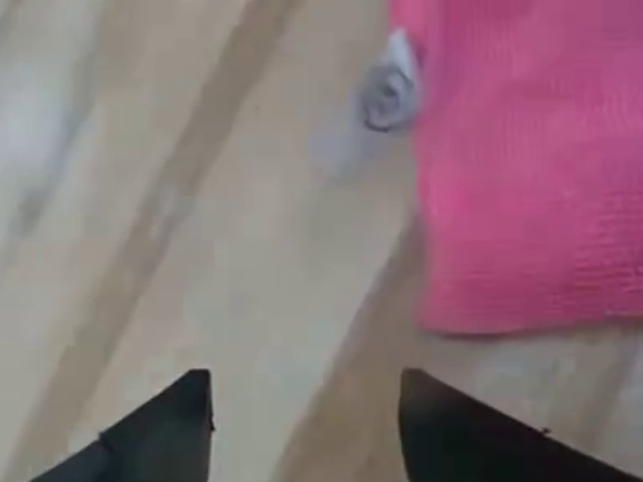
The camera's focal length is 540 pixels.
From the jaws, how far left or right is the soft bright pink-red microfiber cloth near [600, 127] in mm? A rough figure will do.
79 mm right
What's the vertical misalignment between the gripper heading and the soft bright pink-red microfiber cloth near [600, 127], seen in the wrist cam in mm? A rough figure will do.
52 mm up
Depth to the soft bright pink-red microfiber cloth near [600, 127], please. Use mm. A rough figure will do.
~140 mm
